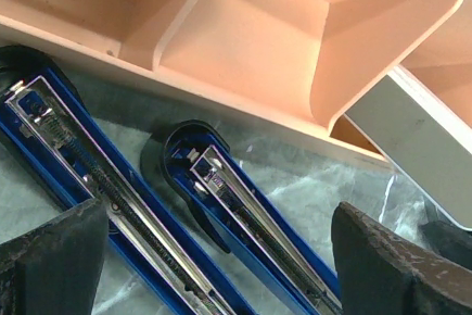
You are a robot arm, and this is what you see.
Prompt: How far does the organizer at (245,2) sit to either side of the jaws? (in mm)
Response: 9 millimeters right

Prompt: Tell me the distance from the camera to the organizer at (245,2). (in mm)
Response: 180 millimeters

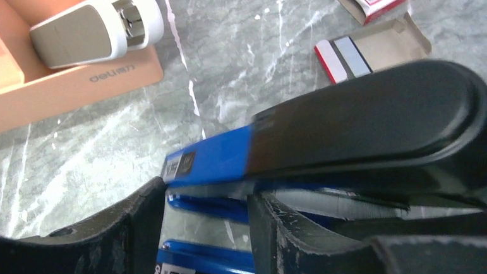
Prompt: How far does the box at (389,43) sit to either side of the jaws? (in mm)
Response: 142 millimeters right

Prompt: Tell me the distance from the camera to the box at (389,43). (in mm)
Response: 216 millimeters

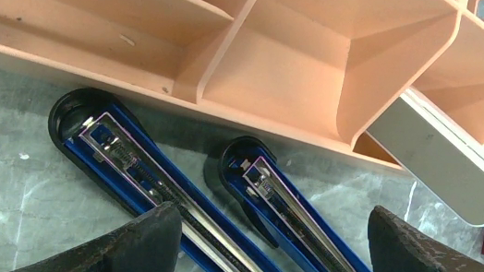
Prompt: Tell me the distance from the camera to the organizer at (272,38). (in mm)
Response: 181 millimeters

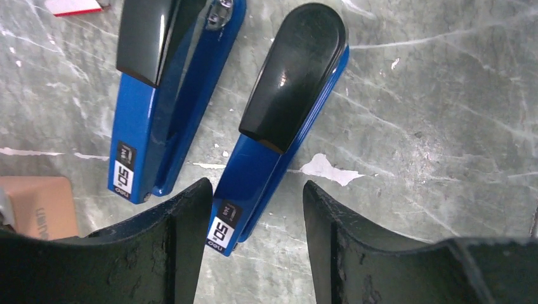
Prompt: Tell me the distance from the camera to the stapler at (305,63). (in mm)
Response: 110 millimeters

